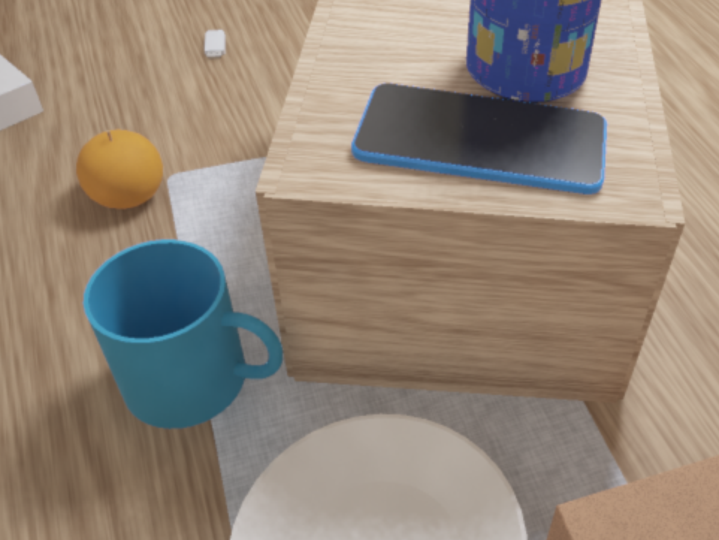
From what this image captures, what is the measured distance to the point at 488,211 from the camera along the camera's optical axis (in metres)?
0.472

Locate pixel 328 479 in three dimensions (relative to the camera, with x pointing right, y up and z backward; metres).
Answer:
(-0.019, -0.139, -0.562)

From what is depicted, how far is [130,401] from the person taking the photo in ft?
1.952

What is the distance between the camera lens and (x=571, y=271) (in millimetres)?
497

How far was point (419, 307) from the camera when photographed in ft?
1.781

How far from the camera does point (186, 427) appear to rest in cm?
60.4

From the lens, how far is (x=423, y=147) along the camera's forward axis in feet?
1.638

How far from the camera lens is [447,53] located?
58.0cm

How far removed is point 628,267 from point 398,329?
0.534 feet

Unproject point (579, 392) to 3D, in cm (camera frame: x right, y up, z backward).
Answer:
(16.2, -9.1, -59.3)

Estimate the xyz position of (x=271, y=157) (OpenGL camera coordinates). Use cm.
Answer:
(-5.2, 6.8, -50.8)

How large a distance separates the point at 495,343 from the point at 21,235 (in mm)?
420

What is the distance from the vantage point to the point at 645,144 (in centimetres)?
50.8

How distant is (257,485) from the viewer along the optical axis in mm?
545
